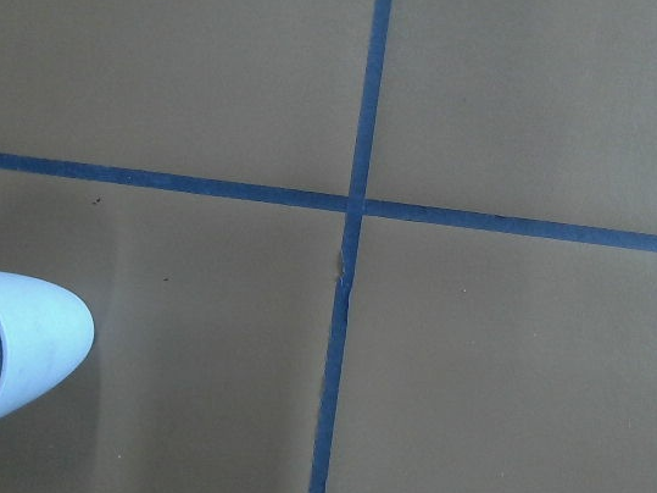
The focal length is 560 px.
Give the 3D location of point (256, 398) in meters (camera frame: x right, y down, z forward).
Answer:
(-0.044, 0.093, 0.347)

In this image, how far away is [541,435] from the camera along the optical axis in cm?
33.6

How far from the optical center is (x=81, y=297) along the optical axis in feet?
1.167

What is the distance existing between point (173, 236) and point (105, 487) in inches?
6.33

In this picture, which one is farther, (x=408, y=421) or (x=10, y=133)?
(x=10, y=133)

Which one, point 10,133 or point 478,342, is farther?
point 10,133

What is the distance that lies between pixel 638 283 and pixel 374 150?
18.0cm

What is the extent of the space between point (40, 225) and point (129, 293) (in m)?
0.071

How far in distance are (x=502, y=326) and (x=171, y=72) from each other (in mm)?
258

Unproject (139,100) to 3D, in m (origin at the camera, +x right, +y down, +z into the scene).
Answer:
(-0.118, -0.091, 0.359)

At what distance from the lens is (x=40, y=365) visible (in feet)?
0.918

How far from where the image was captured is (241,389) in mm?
347

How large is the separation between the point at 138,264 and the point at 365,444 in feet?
0.587

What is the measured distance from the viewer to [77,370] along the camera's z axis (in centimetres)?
35.4

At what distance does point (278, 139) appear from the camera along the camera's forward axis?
35.2 cm

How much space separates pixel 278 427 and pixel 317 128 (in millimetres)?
186

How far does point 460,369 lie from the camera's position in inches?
13.39

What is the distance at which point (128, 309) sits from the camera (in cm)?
35.4

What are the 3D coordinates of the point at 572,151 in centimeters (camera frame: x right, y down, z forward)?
(15.0, -5.8, 34.2)

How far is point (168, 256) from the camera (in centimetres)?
35.4
